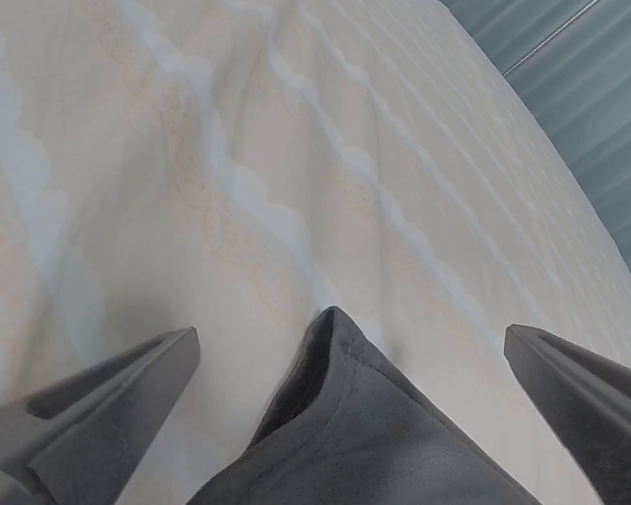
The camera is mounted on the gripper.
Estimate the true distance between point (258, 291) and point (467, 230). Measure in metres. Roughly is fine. about 0.17 metres
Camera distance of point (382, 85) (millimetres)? about 243 millimetres
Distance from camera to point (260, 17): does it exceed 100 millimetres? yep
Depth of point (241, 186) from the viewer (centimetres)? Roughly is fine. about 13 centimetres
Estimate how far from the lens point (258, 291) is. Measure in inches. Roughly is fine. about 5 inches
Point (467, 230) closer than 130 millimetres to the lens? nope
